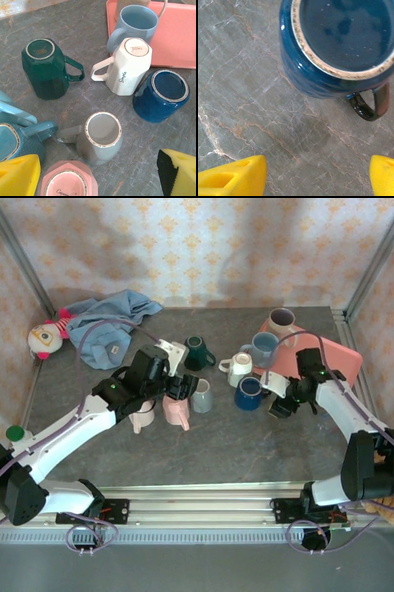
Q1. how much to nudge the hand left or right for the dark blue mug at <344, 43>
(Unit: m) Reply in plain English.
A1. The off-center distance of the dark blue mug at <344, 43> from the gripper centerline is 0.015 m right.

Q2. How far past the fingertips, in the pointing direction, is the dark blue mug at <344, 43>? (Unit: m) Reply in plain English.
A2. The gripper's remaining advance to be level with the dark blue mug at <344, 43> is 0.033 m.

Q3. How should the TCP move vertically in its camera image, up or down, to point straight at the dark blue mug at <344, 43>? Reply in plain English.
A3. In my own camera frame, to point at the dark blue mug at <344, 43> I have to go up.

